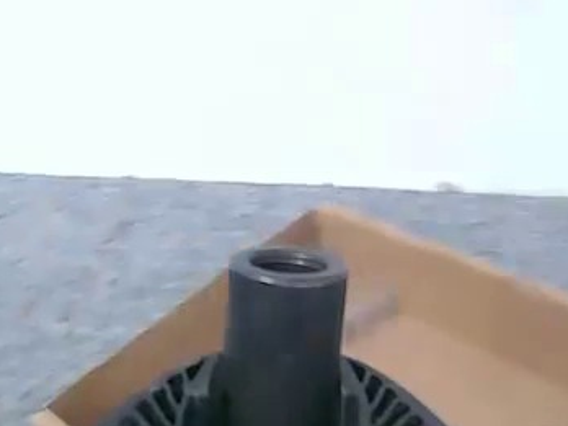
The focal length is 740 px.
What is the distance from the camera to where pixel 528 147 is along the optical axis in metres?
0.392

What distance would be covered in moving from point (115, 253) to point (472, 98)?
0.659ft

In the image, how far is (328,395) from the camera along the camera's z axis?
0.393 feet

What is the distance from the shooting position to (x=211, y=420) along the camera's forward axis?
0.117 metres

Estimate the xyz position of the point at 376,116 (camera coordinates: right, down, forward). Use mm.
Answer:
(49, -52, 395)

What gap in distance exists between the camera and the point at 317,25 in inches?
14.56

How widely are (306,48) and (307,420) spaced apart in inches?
11.22

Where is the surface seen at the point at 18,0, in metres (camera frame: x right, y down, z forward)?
(-0.139, -0.111, 0.393)

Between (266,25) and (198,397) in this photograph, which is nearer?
(198,397)

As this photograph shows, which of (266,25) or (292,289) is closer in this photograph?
(292,289)

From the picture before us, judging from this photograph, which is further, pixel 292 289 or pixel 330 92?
pixel 330 92

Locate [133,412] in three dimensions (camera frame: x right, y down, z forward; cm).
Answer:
(-2.2, 2.9, 10.9)

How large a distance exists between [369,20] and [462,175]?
0.104 metres

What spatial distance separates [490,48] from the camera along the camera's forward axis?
0.363 meters

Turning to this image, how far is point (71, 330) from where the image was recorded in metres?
0.339

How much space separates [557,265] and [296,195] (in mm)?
141

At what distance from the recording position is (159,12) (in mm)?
380

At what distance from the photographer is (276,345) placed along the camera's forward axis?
11.4cm

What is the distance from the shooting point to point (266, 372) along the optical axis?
0.380 ft

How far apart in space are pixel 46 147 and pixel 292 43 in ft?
0.561

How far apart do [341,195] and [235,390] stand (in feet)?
1.006
